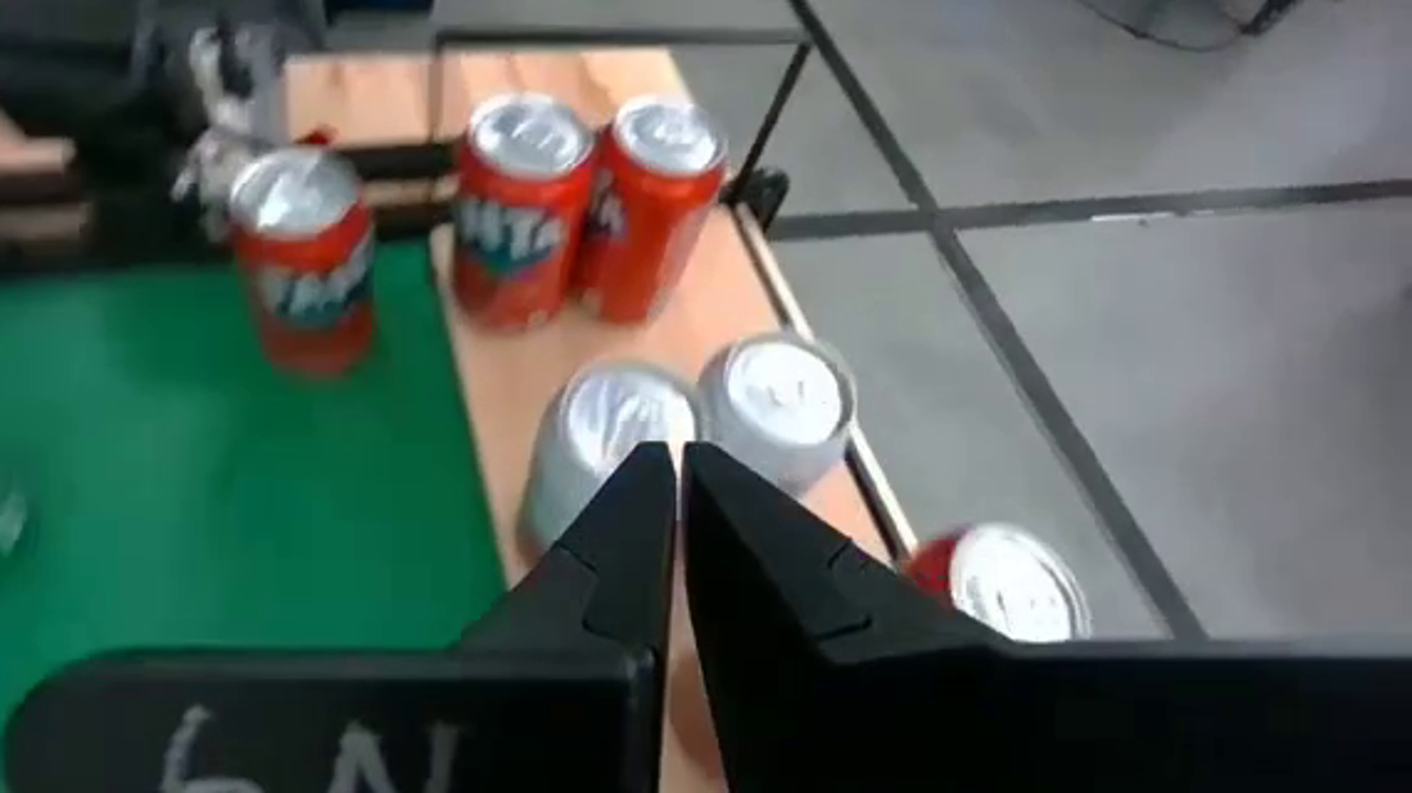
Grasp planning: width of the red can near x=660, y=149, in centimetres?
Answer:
5.2
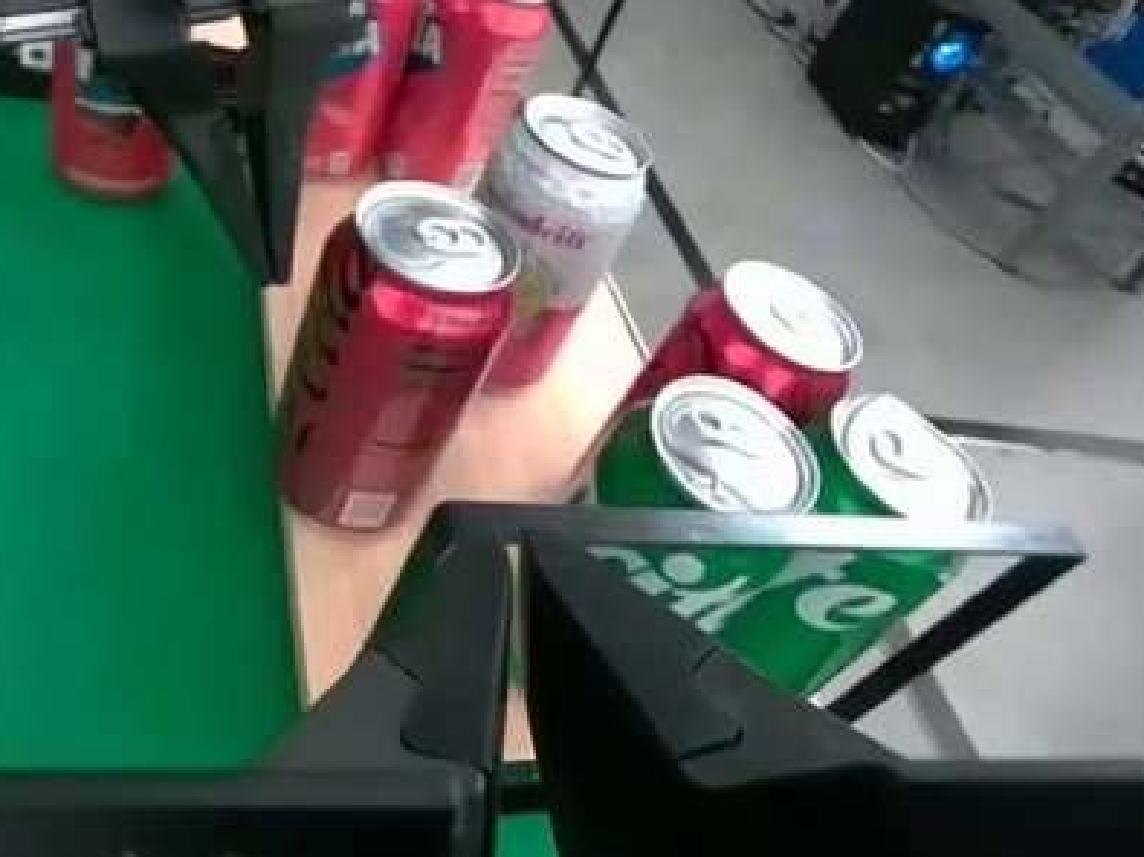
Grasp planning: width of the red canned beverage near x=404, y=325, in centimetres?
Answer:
6.1
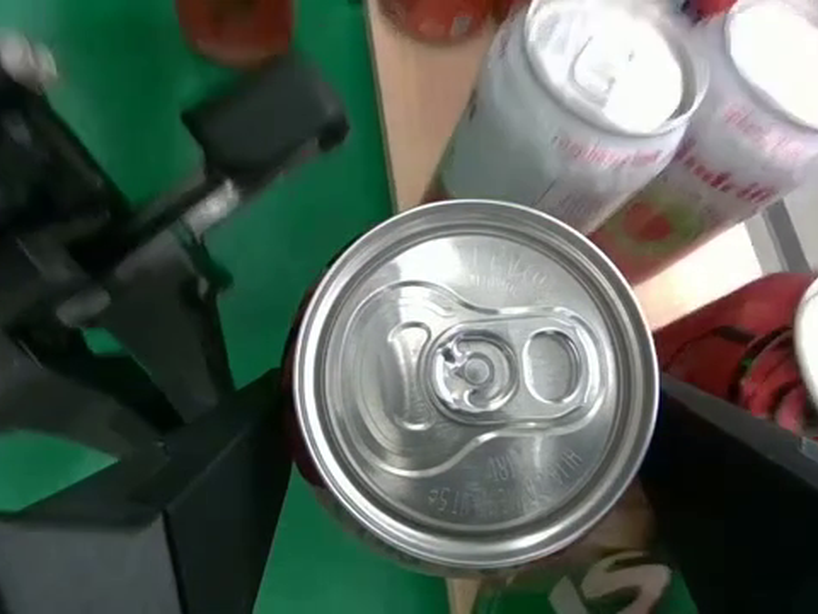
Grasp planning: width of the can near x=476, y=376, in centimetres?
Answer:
5.4
